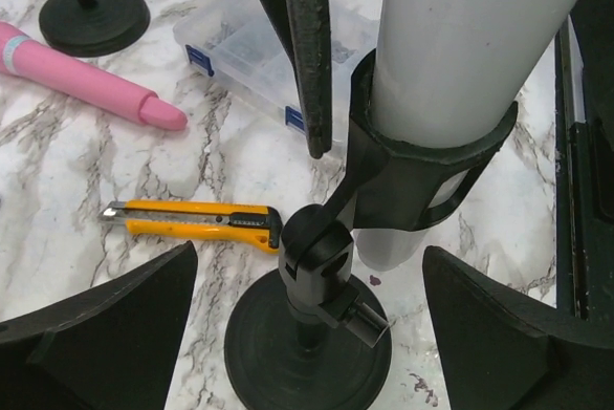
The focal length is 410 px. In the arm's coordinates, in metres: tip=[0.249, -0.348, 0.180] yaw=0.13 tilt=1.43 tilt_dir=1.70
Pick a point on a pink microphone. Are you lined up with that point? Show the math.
Pink microphone: at (15, 55)
Spot straight below the gripper: (308, 256)
Error right in the image ≈ -0.272 m
Error up in the image ≈ 0.246 m
Image right, in the arm's axes = (cos(yaw), sin(yaw)) = (cos(0.13), sin(0.13)) = (0.992, 0.130)
Image up, in the arm's axes = (-sin(yaw), cos(yaw)) = (-0.130, 0.992)
Move = error right × image right + error up × image up = -0.272 × (0.992, 0.130) + 0.246 × (-0.130, 0.992) = (-0.302, 0.209) m
Goal = tip + move = (0.249, -0.348) + (-0.302, 0.209) = (-0.053, -0.139) m
Length of the move = √((-0.302)² + 0.209²) = 0.367 m
Lined up (within 0.02 m)? 0.367 ≥ 0.02, so no
